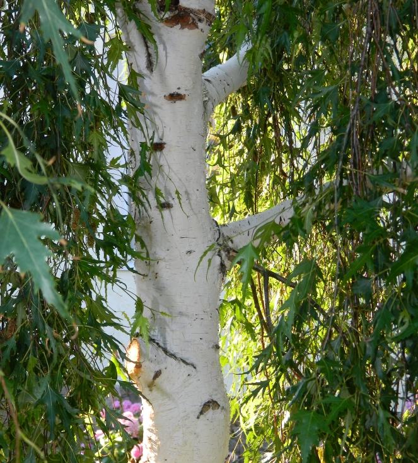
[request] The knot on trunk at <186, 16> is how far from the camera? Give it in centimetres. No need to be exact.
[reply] 134 centimetres.
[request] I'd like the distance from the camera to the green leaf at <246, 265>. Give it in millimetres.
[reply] 1110 millimetres.
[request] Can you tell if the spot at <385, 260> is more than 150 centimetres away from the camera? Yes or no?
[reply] No.
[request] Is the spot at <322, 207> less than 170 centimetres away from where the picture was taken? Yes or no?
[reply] Yes.
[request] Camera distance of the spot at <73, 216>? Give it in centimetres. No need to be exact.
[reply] 116 centimetres.
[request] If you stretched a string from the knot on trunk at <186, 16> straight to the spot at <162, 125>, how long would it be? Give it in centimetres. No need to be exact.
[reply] 18 centimetres.
